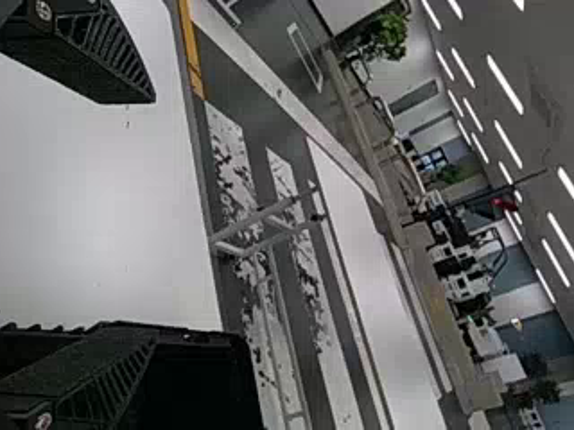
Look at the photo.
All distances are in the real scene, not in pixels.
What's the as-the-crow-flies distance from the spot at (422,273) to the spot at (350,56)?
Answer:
roughly 495.6 cm
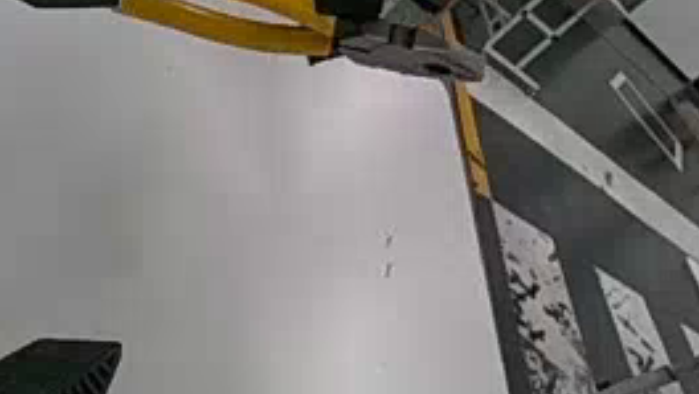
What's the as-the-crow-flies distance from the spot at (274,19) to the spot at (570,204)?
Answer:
roughly 273.6 cm
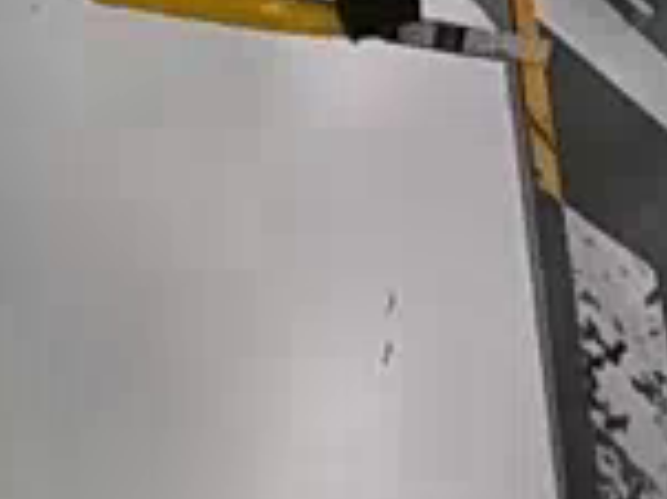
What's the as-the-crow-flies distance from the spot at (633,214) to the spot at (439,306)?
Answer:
roughly 235.7 cm
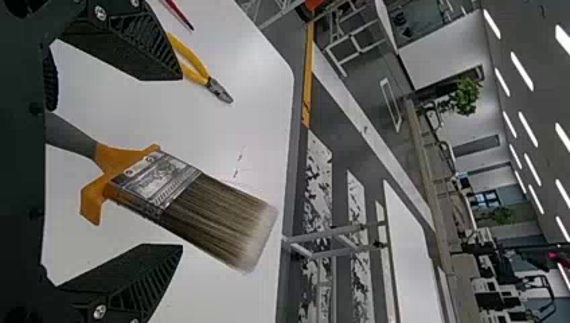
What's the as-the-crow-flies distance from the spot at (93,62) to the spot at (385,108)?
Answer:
roughly 564.9 cm
